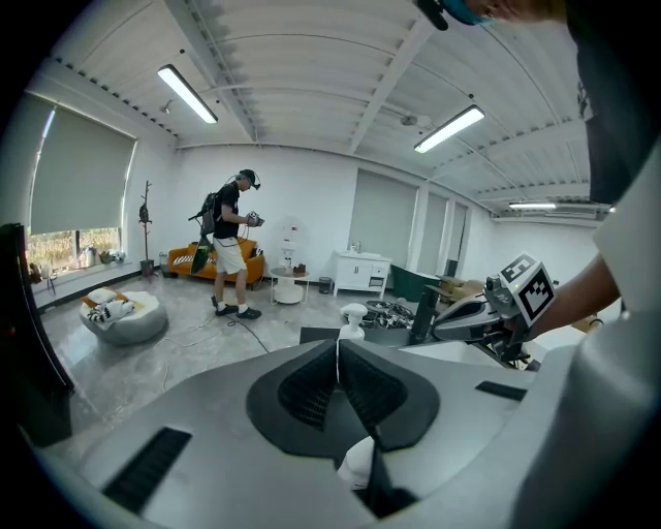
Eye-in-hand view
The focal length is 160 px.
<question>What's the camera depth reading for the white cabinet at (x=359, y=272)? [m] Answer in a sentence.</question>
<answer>The estimated depth of the white cabinet at (x=359, y=272) from the camera is 2.85 m.</answer>
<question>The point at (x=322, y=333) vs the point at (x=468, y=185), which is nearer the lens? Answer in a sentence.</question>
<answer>Weighing the point at (x=322, y=333) against the point at (x=468, y=185) for camera distance, the nearer is the point at (x=322, y=333).</answer>
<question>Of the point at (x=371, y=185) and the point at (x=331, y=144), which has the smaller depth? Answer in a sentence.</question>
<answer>Looking at the point at (x=371, y=185) and the point at (x=331, y=144), what sits nearer the lens is the point at (x=331, y=144).</answer>
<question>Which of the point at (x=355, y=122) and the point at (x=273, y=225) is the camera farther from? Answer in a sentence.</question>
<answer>Between the point at (x=355, y=122) and the point at (x=273, y=225), the object deeper in the scene is the point at (x=273, y=225).</answer>
